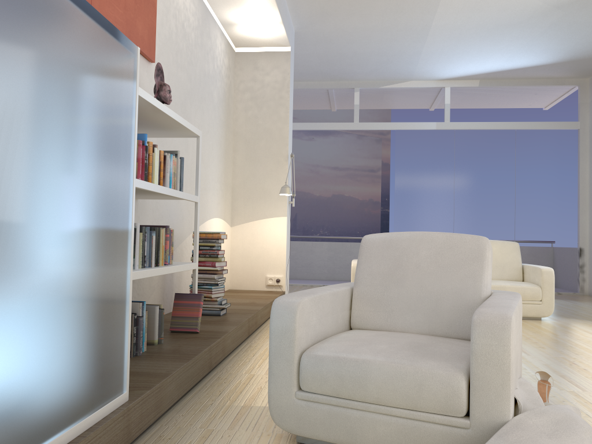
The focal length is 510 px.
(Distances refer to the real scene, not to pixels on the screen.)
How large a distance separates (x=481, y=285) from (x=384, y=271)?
17.8 inches

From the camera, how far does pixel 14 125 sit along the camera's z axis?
4.30 feet

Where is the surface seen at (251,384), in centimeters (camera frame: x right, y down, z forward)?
(-25, 90, 284)

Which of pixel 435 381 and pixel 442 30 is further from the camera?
pixel 442 30

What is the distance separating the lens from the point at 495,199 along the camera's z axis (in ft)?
28.3

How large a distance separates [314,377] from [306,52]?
6.43m

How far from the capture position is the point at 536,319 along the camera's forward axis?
5.50m

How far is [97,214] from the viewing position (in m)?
1.74

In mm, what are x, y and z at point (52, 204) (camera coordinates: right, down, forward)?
(-703, -49, 1479)

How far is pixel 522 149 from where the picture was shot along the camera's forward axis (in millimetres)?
8608

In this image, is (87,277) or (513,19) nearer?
(87,277)

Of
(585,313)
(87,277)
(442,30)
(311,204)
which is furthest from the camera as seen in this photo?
(311,204)

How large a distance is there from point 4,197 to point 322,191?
13.4m

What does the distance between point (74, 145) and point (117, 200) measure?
331mm

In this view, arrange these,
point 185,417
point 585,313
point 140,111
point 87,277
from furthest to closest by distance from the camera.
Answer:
point 585,313
point 140,111
point 185,417
point 87,277

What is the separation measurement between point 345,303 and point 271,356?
56 centimetres

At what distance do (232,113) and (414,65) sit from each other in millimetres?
3272

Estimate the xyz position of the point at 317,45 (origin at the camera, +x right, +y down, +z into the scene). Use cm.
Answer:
(31, -252, 731)

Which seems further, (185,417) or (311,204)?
(311,204)

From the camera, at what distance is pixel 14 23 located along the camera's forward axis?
130 cm

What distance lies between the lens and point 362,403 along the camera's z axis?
1893 mm

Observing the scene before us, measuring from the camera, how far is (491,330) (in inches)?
67.4

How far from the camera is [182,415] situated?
231 cm
